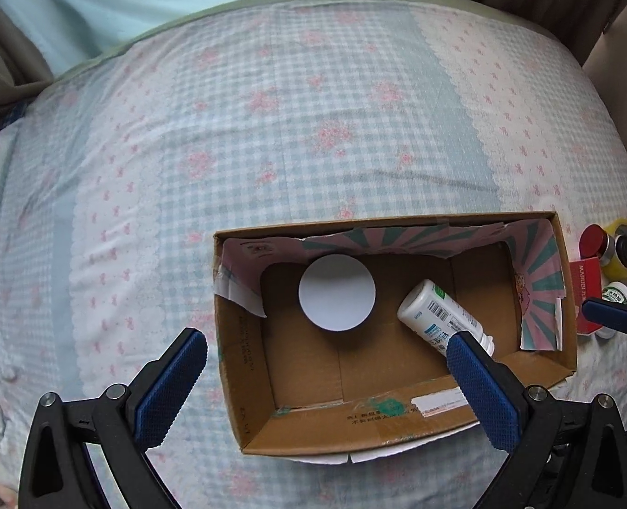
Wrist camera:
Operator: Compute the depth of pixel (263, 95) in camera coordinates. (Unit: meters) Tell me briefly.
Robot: Estimated at 0.334 m.
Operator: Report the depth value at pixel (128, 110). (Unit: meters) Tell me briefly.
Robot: I'd estimate 0.347 m.
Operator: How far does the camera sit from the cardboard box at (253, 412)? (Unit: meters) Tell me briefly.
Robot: Approximately 0.205 m.
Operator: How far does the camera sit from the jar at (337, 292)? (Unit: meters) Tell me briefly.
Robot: Depth: 0.245 m.
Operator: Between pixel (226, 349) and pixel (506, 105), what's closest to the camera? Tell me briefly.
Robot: Pixel (226, 349).
